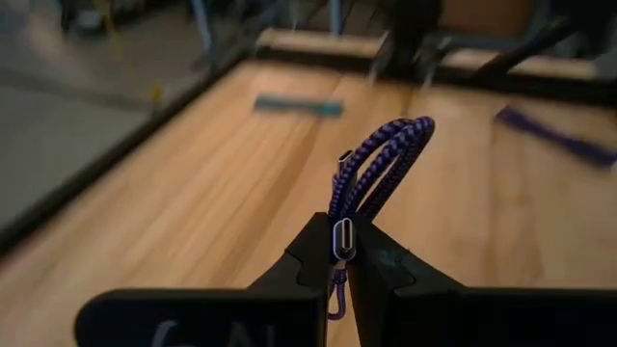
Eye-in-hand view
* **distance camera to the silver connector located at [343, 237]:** 92mm.
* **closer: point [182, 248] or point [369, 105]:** Point [182, 248].
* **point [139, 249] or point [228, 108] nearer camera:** Point [139, 249].
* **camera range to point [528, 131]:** 506mm.
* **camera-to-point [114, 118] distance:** 2314mm.
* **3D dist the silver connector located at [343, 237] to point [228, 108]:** 544mm.
